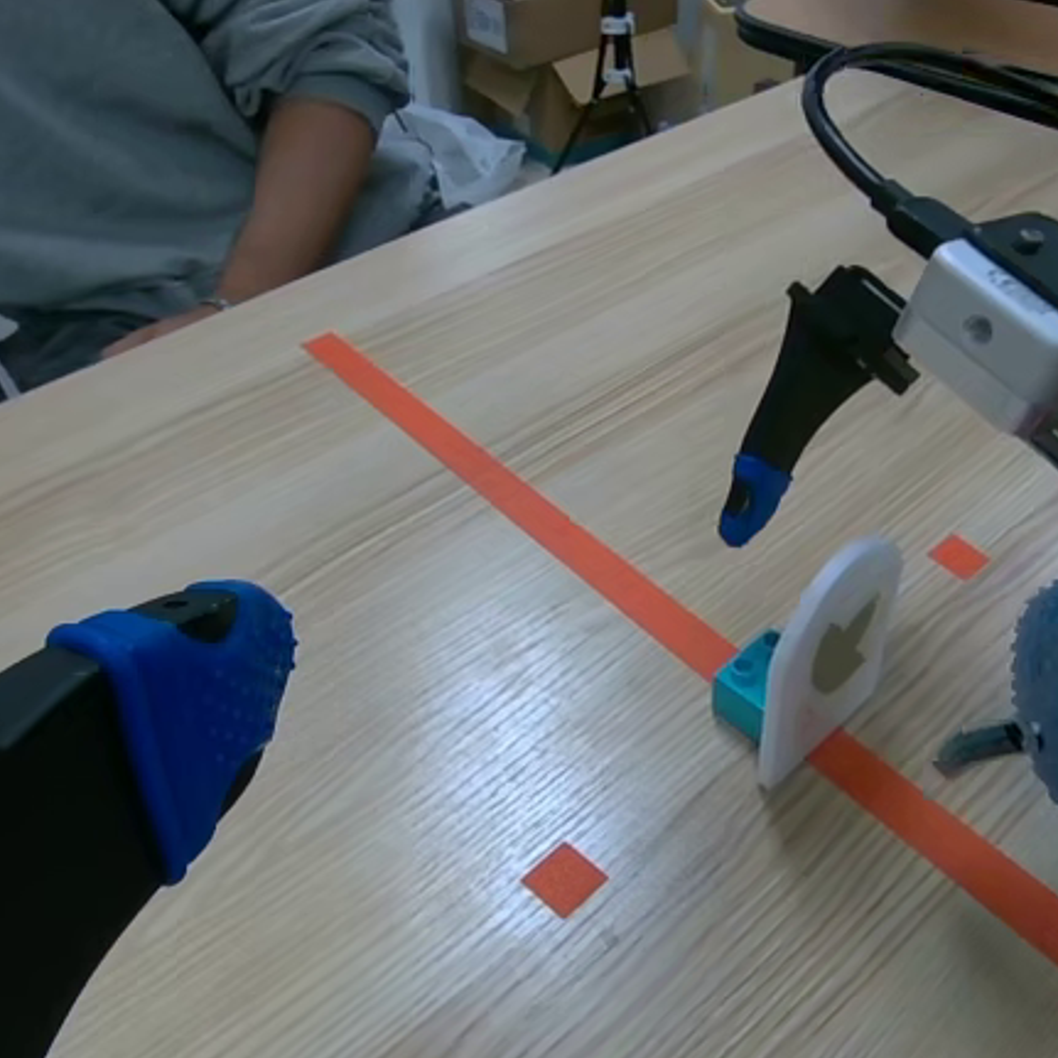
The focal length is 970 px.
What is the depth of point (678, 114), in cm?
207.6
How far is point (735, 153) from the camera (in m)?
0.668
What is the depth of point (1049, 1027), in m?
0.275
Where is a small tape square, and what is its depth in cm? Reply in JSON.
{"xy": [565, 877], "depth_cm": 31.0}
